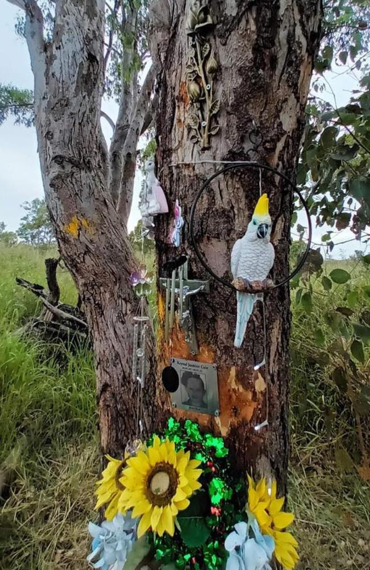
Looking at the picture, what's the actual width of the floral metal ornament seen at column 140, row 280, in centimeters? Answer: Roughly 5.1 cm.
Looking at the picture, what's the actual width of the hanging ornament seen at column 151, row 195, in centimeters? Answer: Roughly 5.0 cm.
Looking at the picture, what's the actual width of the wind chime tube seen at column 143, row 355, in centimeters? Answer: Roughly 1.0 cm.
